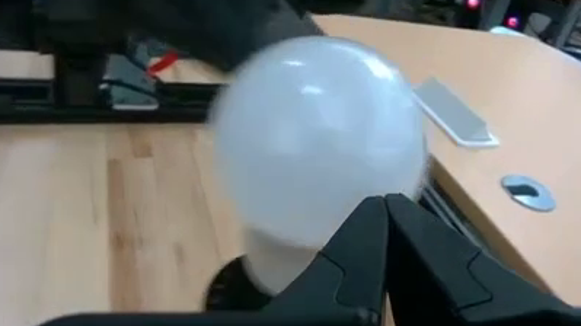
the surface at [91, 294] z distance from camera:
39.4 cm.
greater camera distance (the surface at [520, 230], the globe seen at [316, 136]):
The surface at [520, 230].
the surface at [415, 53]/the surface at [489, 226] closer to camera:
The surface at [489, 226].
